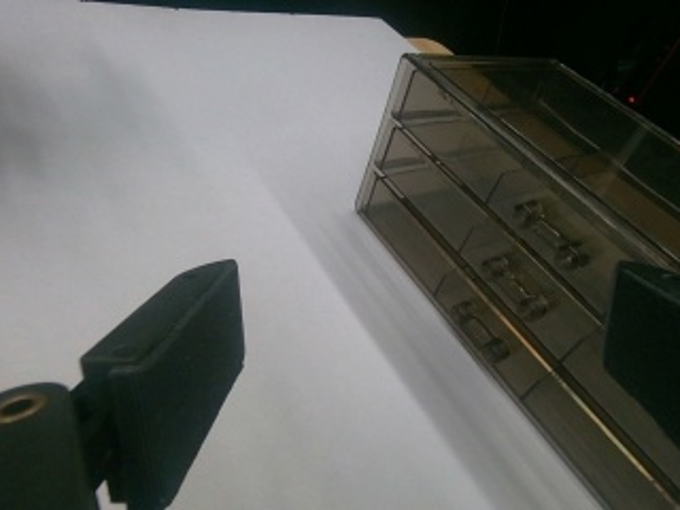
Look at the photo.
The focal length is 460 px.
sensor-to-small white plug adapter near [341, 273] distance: not in frame
